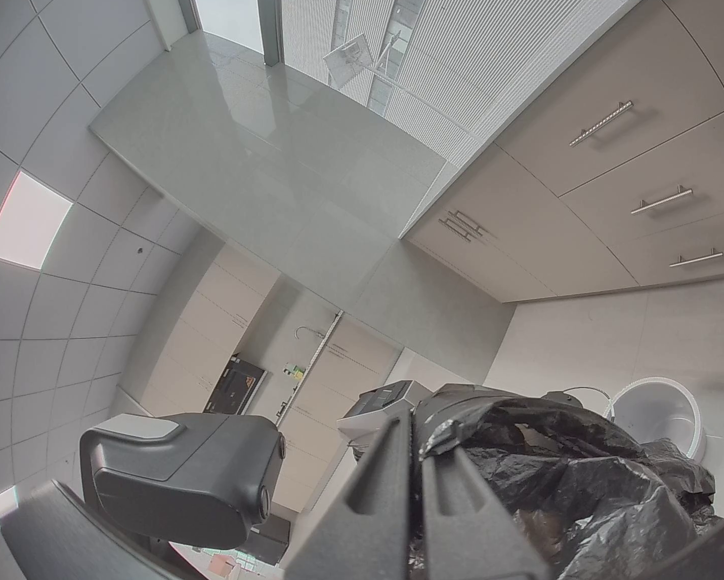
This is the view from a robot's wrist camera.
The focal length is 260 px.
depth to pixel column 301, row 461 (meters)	2.54
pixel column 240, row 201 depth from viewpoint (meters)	1.18
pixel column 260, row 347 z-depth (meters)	2.95
